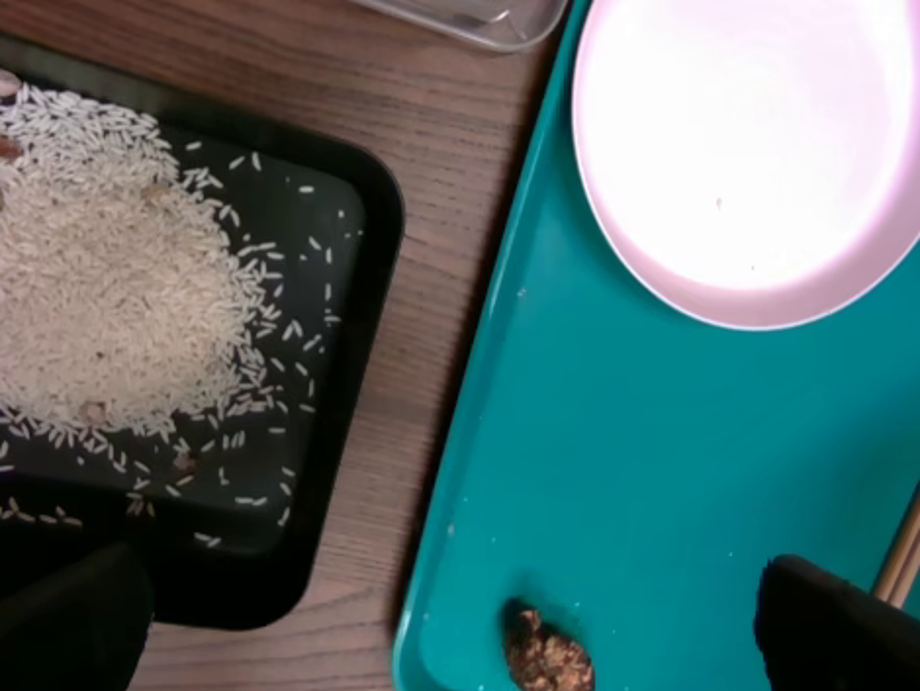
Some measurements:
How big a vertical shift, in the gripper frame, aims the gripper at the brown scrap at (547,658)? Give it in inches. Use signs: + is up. -7.1
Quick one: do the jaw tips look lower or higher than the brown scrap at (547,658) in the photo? higher
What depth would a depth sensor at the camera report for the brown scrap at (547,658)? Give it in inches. 11.4
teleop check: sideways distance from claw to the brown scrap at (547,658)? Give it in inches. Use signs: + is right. +1.7
